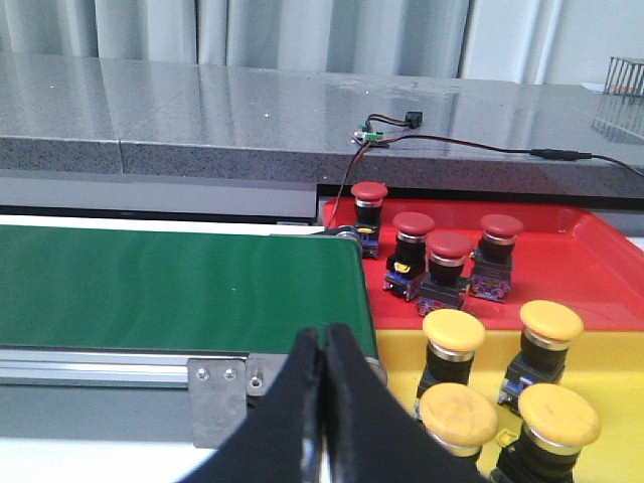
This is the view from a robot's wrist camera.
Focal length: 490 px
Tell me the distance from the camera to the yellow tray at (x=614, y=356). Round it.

15in

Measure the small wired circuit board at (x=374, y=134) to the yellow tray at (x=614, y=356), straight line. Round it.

13in

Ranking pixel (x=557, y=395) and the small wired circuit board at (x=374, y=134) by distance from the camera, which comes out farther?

the small wired circuit board at (x=374, y=134)

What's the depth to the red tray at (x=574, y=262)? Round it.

22in

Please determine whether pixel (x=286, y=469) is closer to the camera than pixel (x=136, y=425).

yes

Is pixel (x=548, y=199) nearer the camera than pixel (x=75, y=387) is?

no

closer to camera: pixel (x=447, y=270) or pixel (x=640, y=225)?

pixel (x=447, y=270)

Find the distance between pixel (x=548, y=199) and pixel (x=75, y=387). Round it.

21in

